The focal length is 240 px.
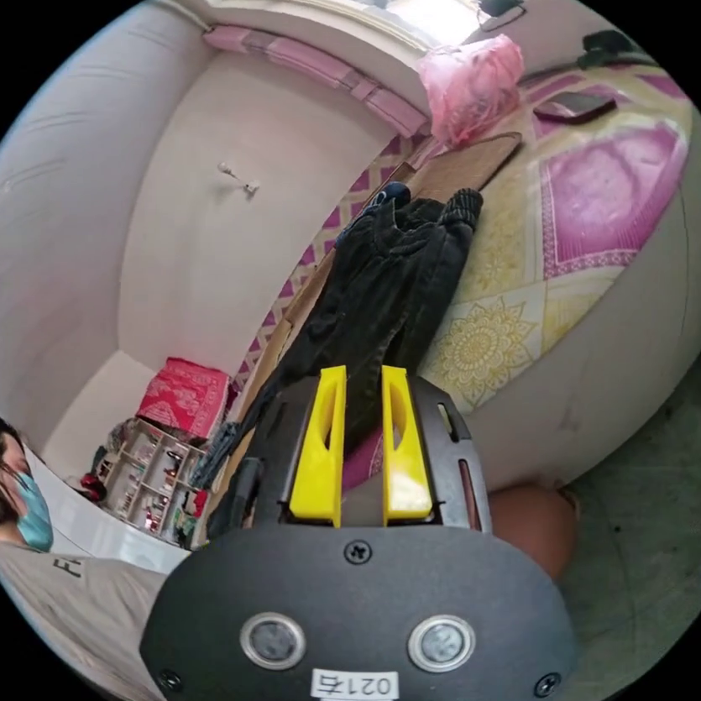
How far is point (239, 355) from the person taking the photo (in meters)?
2.867

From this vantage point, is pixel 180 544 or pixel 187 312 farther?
pixel 187 312

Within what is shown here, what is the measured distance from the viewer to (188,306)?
2.433 m

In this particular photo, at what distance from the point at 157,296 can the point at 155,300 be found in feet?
0.188

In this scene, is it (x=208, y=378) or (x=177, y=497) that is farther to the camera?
(x=208, y=378)

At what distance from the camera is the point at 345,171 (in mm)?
1775

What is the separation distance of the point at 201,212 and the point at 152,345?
6.364 feet

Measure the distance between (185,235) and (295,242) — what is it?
3.846 feet

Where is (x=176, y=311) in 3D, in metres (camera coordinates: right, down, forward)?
(-2.082, -0.500, 2.452)

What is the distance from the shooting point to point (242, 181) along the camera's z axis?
1757 mm

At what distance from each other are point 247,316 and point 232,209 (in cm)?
114.6

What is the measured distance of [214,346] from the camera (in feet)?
9.084

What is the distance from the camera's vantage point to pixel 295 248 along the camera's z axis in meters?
2.184

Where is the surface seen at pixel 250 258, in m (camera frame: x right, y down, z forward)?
(-0.999, -0.921, 2.213)

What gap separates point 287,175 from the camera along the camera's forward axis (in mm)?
1768

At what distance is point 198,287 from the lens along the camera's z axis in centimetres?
232.2

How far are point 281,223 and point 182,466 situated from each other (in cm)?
290.7

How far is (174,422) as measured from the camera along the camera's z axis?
7.657 feet

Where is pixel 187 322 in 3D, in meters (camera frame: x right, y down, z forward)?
(-1.980, -0.372, 2.551)

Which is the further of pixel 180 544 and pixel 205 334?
pixel 205 334

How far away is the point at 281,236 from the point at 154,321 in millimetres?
1982
